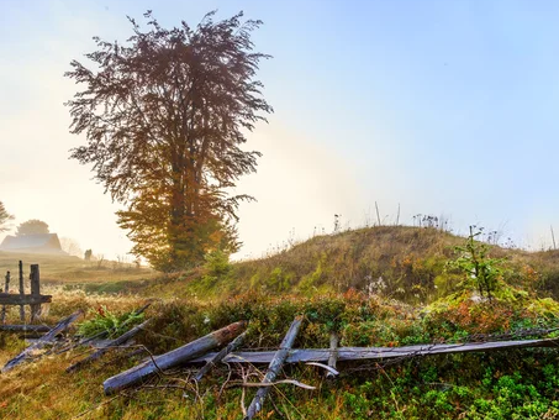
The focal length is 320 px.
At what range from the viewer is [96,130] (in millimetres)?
20163

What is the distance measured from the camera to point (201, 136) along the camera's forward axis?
2093cm

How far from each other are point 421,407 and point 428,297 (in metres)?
5.89

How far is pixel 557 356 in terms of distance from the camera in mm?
4542

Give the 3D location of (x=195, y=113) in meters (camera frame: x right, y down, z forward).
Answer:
(-5.63, -6.50, 21.25)

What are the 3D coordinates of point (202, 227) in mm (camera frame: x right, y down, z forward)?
(-4795, 1095, 20106)

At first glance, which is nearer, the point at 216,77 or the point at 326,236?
the point at 326,236

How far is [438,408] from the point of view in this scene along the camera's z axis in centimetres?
433

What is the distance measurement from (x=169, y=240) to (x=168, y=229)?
0.71 metres

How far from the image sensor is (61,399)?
5.54 m

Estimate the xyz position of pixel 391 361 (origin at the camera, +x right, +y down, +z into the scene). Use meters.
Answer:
(1.73, 2.33, 5.14)

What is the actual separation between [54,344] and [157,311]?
8.48 ft

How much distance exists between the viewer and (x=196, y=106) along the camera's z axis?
21119mm

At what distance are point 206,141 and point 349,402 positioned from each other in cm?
1886

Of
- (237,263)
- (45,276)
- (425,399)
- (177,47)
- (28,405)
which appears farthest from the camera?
(45,276)

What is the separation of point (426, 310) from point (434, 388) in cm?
167

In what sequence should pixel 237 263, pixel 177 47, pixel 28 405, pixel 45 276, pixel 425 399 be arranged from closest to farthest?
pixel 425 399 → pixel 28 405 → pixel 237 263 → pixel 177 47 → pixel 45 276

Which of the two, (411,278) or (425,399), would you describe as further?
(411,278)

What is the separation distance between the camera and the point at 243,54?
22165 mm

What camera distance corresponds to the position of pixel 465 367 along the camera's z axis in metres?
4.92

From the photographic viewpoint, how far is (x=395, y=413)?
4.30m

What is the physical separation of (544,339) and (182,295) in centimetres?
1313

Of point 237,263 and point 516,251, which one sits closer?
point 516,251
